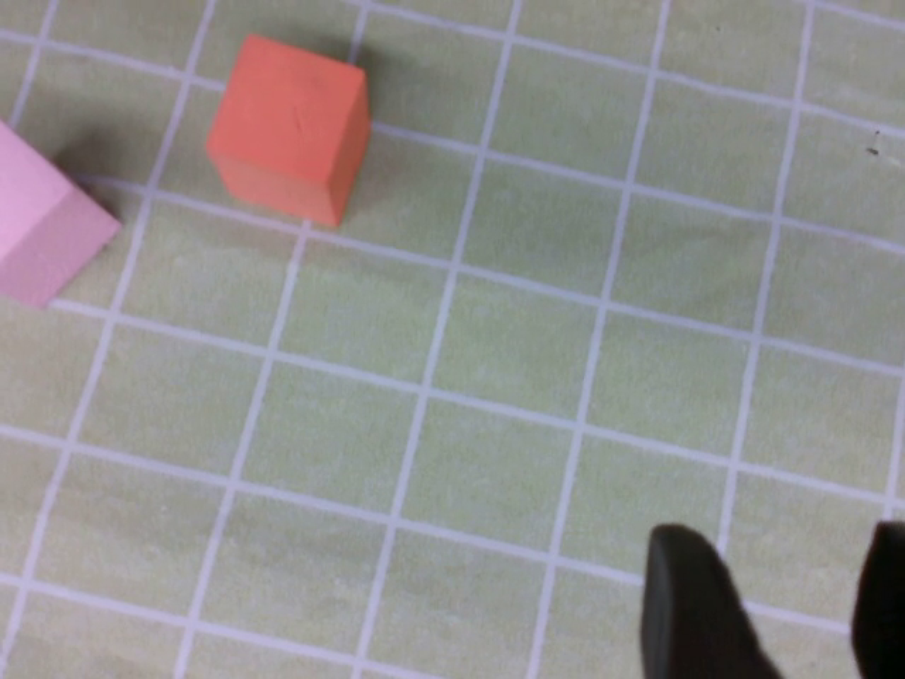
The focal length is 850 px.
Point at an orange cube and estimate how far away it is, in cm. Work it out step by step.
Pixel: (287, 140)
Edges: (266, 207), (315, 54)
Size in the image = sqrt((315 - 266)**2 + (207 - 54)**2) = 161 px
Physical size ~ 4.8 cm
Distance from the camera = focal length * physical size / size in the image = 850 * 4.8 / 161 = 25.3 cm
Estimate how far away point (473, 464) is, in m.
0.255
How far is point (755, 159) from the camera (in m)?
0.280
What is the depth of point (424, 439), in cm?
25.6
